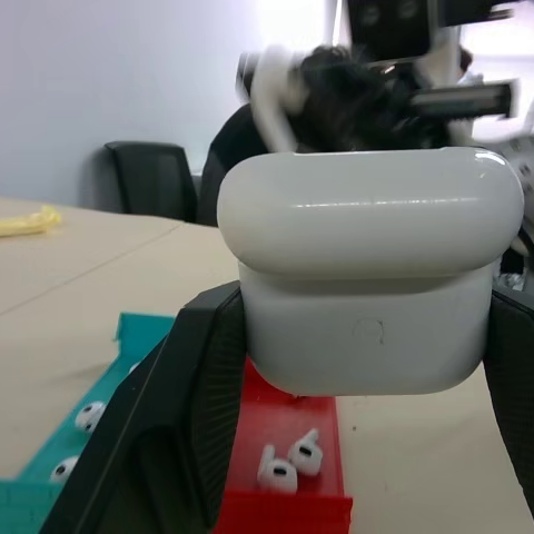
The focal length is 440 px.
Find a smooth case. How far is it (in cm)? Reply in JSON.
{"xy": [366, 284], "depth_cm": 8.3}
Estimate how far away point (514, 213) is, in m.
0.078
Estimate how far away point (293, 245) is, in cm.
7.6
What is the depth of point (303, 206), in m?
0.076
